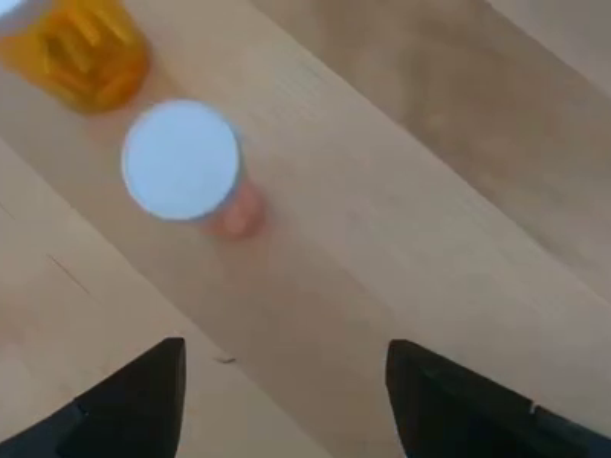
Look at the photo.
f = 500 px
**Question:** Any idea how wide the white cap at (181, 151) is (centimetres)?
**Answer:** 2.6

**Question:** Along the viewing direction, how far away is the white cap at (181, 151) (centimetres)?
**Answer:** 10.6

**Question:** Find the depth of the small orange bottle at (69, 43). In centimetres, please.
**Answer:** 15.6

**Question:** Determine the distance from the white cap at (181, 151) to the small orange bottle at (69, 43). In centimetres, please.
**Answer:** 8.1

